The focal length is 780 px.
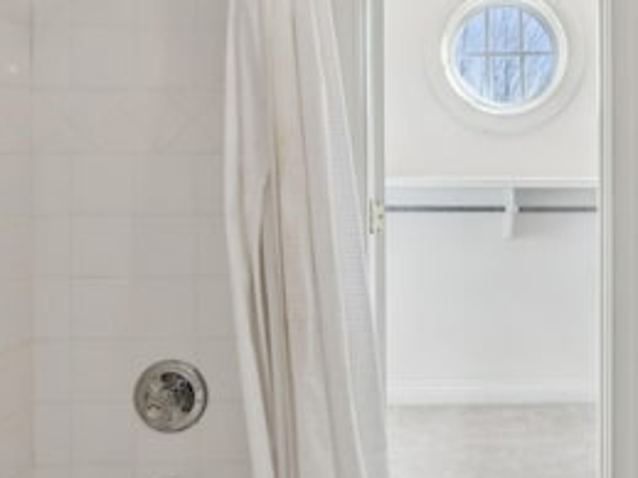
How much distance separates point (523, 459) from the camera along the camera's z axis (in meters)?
3.03

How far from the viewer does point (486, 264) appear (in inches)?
139

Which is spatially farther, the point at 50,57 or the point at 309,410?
the point at 50,57

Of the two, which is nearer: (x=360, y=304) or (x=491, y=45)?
(x=360, y=304)

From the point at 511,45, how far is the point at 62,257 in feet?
7.85

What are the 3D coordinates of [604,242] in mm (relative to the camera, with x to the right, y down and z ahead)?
(674, 14, 1779)

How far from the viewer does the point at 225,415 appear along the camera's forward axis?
1.93 m

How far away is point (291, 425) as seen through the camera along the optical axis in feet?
5.11

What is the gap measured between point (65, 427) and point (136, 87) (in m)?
0.79

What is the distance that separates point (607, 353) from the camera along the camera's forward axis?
1.80 metres

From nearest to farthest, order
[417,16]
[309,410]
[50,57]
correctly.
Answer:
[309,410], [50,57], [417,16]

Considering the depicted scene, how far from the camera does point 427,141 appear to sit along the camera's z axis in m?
3.67

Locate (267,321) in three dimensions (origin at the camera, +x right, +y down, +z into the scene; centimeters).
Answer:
(-8, 15, 156)

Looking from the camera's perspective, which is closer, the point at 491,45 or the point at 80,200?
the point at 80,200

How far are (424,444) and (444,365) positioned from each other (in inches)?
19.4

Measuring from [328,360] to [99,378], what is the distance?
27.3 inches

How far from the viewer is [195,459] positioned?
1962 millimetres

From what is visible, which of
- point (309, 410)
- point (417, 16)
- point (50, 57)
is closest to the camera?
point (309, 410)

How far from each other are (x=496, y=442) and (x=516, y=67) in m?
1.70

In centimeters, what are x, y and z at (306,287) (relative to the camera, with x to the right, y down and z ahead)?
(-1, 8, 150)

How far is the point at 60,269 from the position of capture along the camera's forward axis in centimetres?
198

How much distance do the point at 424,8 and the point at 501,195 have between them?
0.96 metres

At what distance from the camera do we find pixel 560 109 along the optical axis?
3498 millimetres
